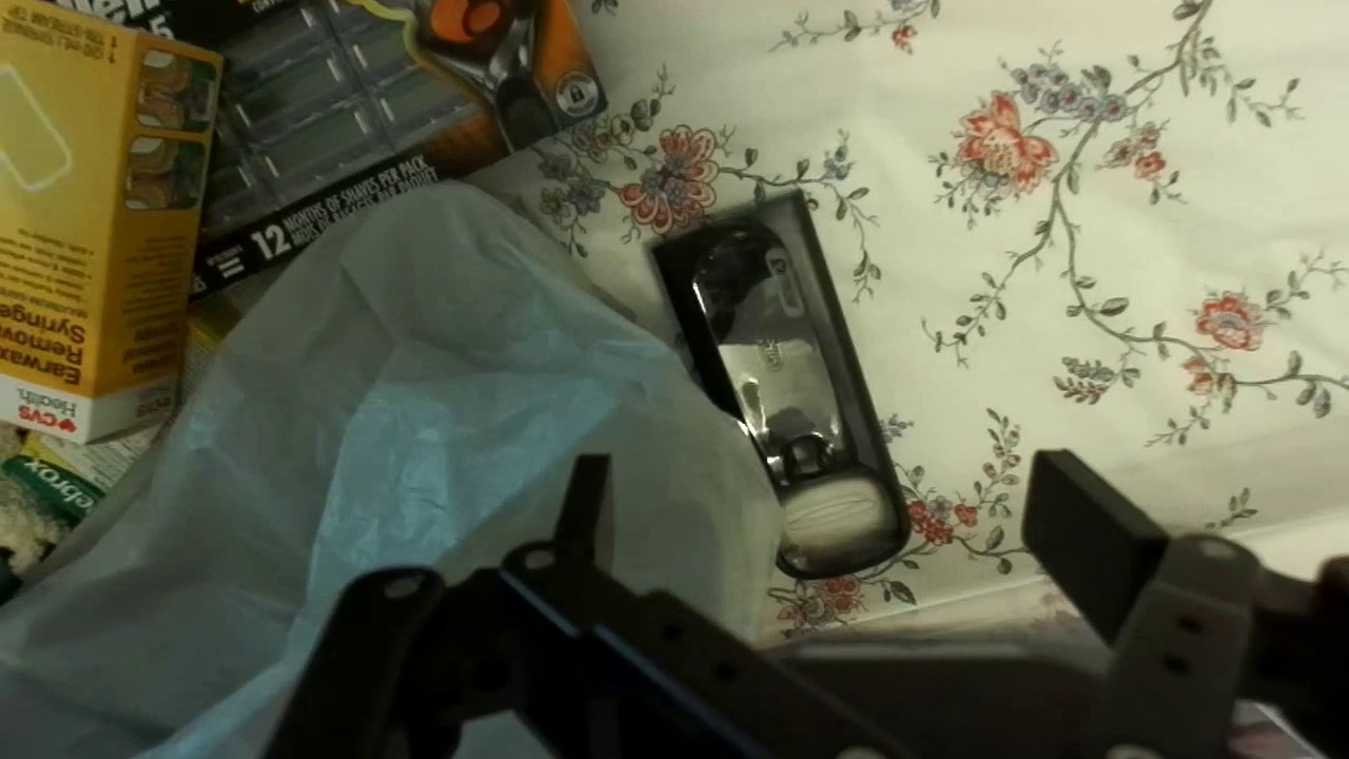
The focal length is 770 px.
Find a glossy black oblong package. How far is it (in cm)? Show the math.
Pixel: (742, 270)
Opposite edges: (725, 217), (846, 573)
Size in pixels = √((846 - 725)² + (573 - 217)²) = 376 px
Actual size ≈ 14.8 cm
Depth = focal length · actual size / size in pixels = 770 · 14.8 / 376 = 30.3 cm
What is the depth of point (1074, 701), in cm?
8.8
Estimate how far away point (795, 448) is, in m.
0.29
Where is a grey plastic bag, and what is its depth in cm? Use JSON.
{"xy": [428, 367], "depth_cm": 24.2}
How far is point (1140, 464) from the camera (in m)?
0.30
